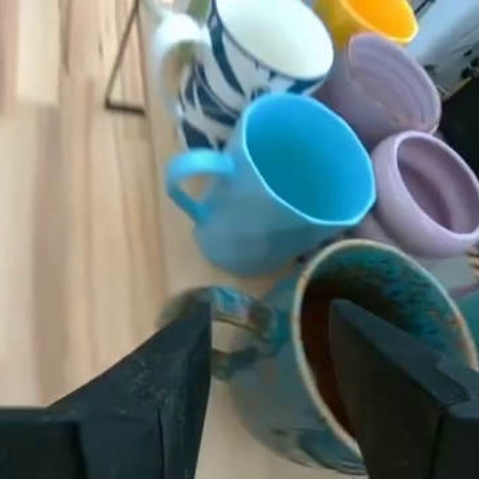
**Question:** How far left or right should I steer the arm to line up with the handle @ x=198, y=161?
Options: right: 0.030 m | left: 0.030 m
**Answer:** left: 0.030 m

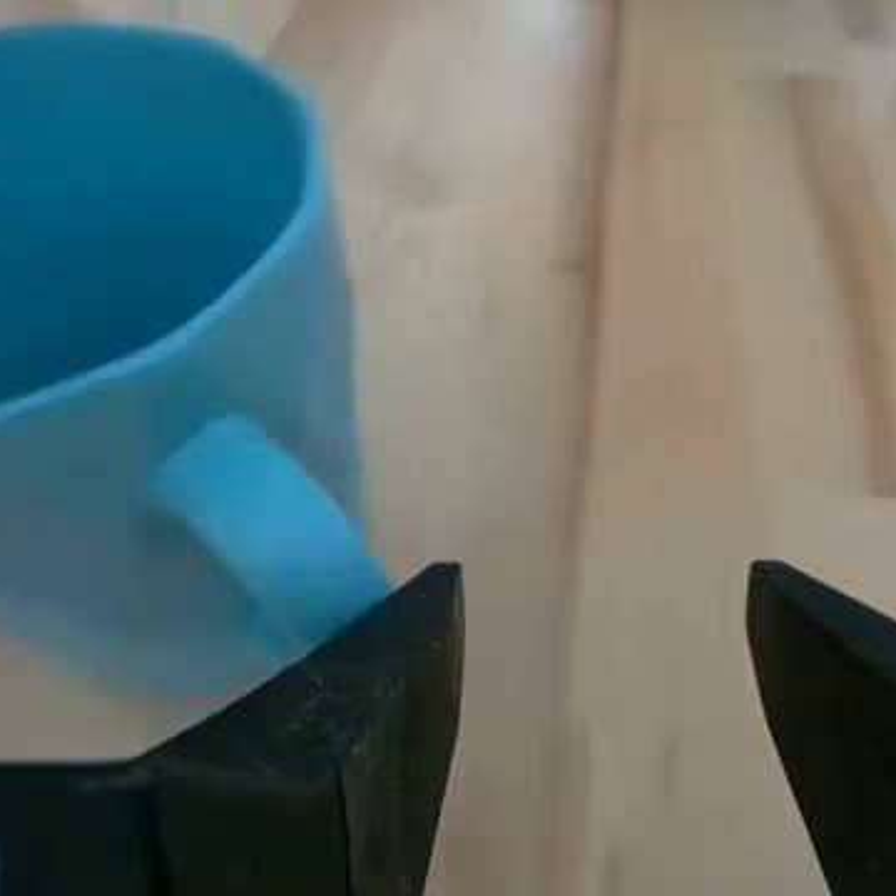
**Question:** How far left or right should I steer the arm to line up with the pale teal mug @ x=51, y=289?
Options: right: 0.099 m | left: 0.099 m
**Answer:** left: 0.099 m

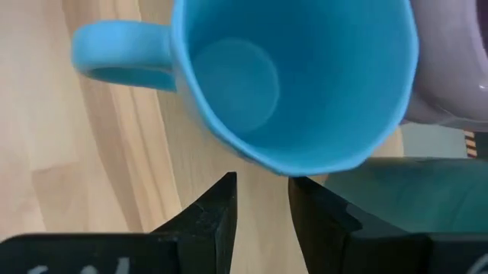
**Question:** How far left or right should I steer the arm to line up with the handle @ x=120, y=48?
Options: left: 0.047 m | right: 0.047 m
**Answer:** left: 0.047 m

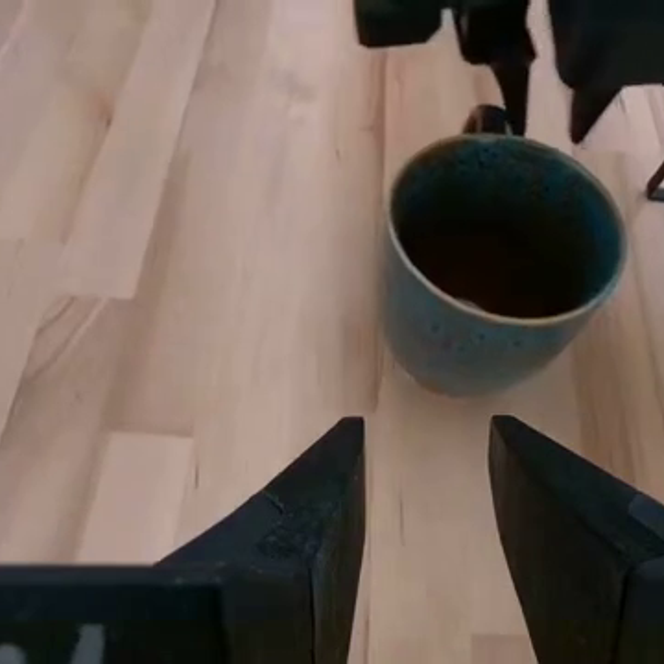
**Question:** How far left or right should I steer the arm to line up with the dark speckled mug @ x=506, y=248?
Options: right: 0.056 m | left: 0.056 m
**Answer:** right: 0.056 m

